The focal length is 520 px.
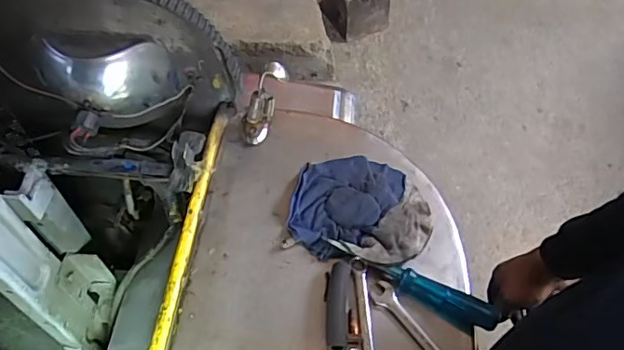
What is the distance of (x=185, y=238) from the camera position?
23.55 inches

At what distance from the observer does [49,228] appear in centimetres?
71.0

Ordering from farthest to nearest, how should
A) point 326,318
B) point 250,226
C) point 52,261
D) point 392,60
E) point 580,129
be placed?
point 392,60
point 580,129
point 52,261
point 250,226
point 326,318

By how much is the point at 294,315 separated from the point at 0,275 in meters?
0.375

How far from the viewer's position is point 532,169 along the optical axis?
5.478 ft

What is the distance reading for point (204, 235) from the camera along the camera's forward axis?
0.608m

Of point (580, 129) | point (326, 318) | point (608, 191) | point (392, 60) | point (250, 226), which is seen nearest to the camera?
point (326, 318)

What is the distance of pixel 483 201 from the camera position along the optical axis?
1620mm

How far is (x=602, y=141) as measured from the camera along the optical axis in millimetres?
1734

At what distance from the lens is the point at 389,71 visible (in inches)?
77.14

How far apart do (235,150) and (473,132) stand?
1284 millimetres

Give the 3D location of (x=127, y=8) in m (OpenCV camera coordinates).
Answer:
(-0.223, -0.200, 0.623)

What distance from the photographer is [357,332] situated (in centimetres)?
52.7

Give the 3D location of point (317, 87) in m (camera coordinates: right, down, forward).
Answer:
(0.011, -0.195, 1.157)

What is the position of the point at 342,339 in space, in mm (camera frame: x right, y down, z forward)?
(31, 166, 522)

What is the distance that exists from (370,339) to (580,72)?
5.833 ft

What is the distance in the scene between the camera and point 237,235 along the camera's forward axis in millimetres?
607

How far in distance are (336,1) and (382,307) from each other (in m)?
1.684

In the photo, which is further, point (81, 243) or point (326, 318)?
point (81, 243)

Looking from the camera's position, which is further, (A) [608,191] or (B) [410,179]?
(A) [608,191]

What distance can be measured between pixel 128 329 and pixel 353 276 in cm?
36.1

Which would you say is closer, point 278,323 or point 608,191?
point 278,323

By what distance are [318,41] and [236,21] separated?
0.340 meters
